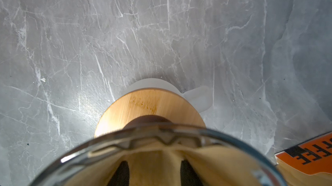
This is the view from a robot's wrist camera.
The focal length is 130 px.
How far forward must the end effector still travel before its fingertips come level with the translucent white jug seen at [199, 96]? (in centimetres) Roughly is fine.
12cm
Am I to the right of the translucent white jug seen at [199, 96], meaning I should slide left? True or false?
False
